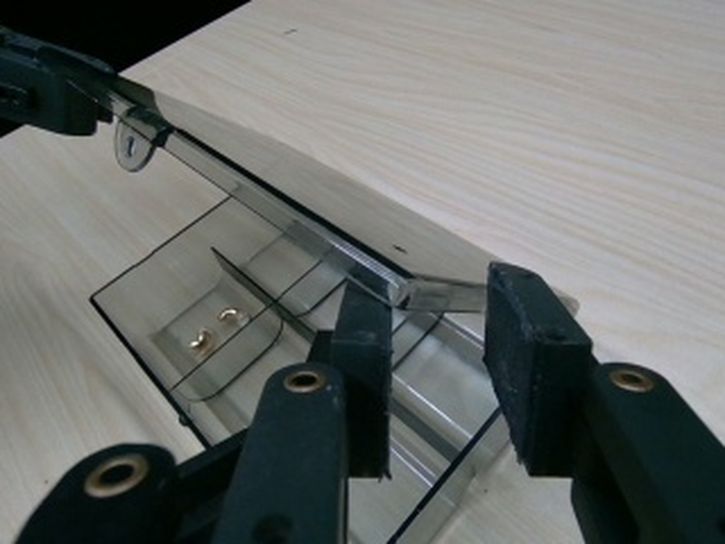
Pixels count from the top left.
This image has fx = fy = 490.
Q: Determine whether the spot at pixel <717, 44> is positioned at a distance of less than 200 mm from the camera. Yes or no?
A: No
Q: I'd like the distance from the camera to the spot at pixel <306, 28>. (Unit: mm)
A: Roughly 490 mm.
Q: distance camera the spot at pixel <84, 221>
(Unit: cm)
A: Roughly 36.3 cm from the viewpoint.
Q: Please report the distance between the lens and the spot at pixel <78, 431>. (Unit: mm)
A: Roughly 253 mm from the viewpoint.
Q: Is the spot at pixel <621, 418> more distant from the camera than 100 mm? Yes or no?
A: No
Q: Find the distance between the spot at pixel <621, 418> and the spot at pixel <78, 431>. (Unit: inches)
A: Close to 10.5 in.
